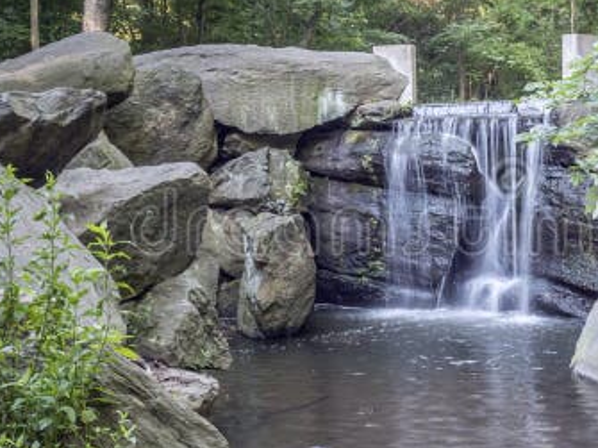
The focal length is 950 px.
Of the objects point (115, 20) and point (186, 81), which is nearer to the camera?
point (186, 81)

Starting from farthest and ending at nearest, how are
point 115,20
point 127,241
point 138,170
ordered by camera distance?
point 115,20
point 138,170
point 127,241

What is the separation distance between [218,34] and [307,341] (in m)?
9.62

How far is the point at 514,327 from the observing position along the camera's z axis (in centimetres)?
1224

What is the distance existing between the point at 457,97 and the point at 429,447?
19072 millimetres

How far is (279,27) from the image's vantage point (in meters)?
19.7

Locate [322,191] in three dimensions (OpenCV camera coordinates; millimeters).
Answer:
(373, -496, 14677)

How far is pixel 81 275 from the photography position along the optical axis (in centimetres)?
477

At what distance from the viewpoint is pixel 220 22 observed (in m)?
19.6

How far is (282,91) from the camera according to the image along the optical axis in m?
14.2

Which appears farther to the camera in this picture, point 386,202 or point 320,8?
point 320,8

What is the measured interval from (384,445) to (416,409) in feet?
3.57

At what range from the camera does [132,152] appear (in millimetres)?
12937

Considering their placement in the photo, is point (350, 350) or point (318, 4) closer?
point (350, 350)

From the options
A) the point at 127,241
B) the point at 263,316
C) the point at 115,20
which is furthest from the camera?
the point at 115,20

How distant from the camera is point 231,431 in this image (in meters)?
7.74

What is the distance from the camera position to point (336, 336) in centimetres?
1206

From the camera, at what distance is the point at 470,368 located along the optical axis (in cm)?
978

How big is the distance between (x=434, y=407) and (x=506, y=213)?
634cm

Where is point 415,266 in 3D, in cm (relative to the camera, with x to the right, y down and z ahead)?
(177, 65, 1440)

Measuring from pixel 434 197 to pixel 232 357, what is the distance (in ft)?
15.4

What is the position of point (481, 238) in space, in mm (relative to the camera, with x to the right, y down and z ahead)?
(2749, 215, 14186)

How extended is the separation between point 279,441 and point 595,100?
3789 mm
